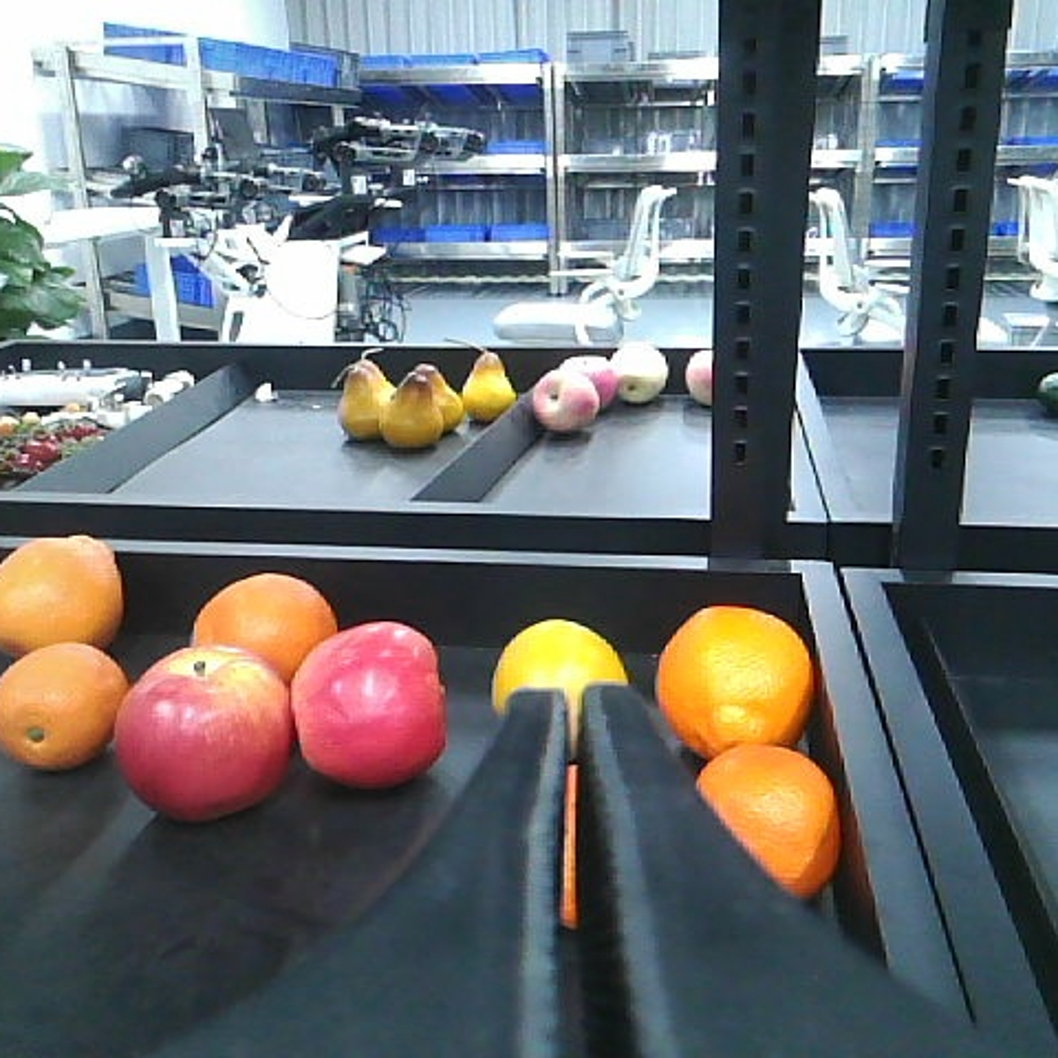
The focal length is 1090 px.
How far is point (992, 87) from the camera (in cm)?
67.9
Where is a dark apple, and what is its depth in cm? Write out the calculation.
Pixel: (206, 732)
Edge pixels: (204, 646), (204, 818)
Apparent span = 818 − 646 = 172 px
Physical span ≈ 9.3 cm
Depth = focal length × physical span / apparent span = 1090 × 9.3 / 172 = 58.9 cm
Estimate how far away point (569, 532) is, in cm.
88.4
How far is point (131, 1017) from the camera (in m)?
0.472
